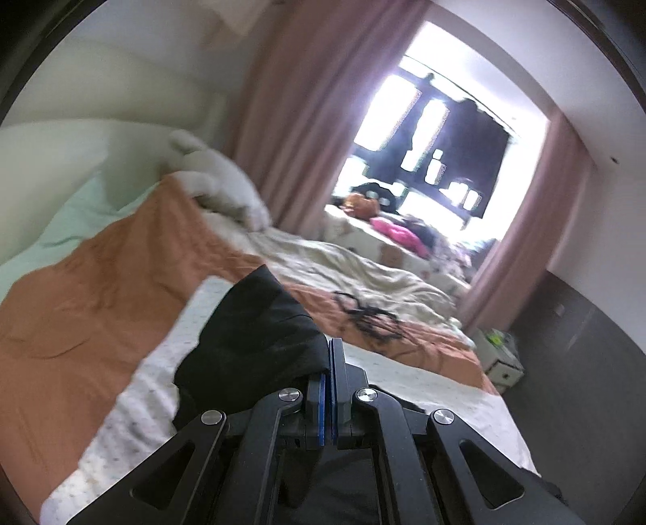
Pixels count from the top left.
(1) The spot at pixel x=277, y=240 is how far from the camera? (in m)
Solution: about 1.102 m
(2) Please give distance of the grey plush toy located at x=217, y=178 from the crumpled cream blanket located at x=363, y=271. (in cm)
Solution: about 77.6 cm
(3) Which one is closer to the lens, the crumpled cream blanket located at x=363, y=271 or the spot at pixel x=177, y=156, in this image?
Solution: the spot at pixel x=177, y=156
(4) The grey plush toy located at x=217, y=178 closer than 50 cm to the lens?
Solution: no
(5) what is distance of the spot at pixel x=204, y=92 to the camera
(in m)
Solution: about 0.923 m
